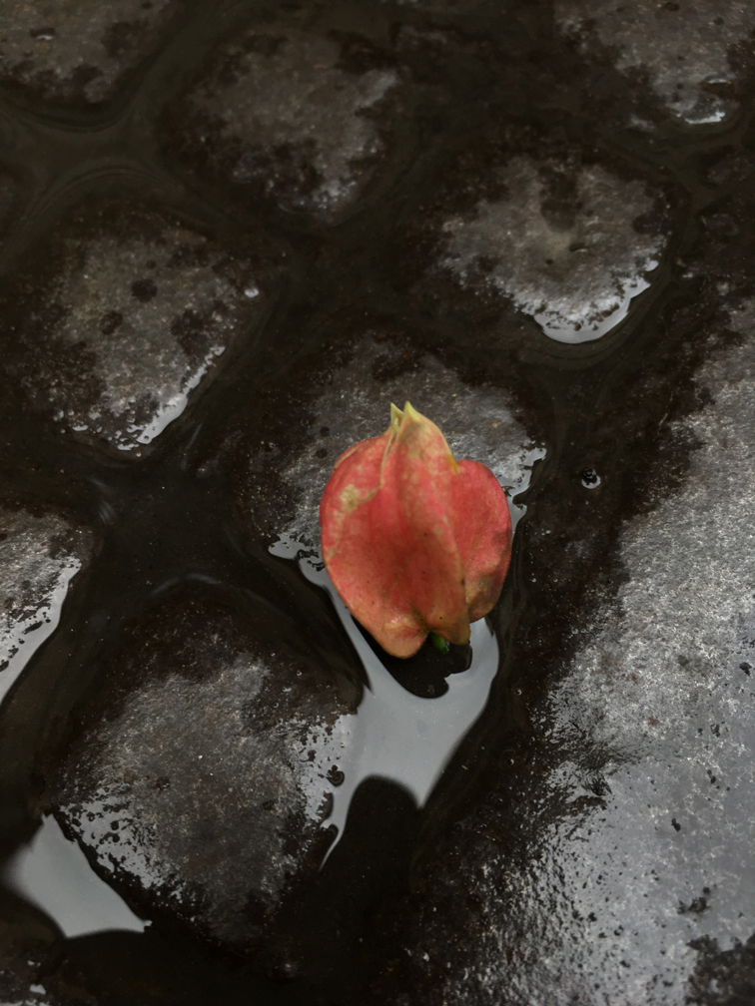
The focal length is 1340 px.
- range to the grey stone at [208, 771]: 35.5 cm
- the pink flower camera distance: 32.6 cm
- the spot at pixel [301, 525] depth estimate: 37.5 cm
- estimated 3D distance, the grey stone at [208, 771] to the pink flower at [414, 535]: 8.8 cm
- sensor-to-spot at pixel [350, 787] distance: 35.6 cm
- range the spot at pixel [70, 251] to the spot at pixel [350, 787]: 18.1 cm
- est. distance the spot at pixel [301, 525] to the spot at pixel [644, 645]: 9.9 cm
